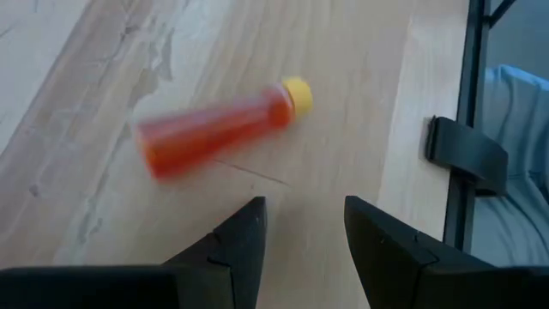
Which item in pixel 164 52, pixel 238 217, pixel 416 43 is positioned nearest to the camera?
pixel 238 217

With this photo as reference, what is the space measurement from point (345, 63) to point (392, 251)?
9.9 cm

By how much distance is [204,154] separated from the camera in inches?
4.20

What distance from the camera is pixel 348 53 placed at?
141mm

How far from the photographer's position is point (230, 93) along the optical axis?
11.6cm

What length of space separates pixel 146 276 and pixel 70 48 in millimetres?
99

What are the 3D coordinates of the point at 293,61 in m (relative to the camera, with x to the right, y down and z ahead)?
(0.008, -0.044, 0.129)

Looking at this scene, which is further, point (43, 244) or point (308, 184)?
point (308, 184)

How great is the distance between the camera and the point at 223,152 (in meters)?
0.111

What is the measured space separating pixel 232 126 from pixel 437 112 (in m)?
0.119

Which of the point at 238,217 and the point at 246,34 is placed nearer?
the point at 238,217

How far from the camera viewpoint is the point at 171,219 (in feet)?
0.331

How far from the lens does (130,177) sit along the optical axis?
9.8 cm

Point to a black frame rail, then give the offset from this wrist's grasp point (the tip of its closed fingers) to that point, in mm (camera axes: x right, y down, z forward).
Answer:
(467, 103), offset (108, -52, 60)

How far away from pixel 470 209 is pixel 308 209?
99 mm

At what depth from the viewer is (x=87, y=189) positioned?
0.093 metres

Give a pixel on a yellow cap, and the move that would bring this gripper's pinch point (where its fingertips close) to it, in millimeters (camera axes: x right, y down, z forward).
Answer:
(299,95), offset (0, -45, 7)

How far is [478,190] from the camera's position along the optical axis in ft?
0.531

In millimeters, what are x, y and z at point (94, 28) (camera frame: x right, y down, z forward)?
(-67, -47, 101)
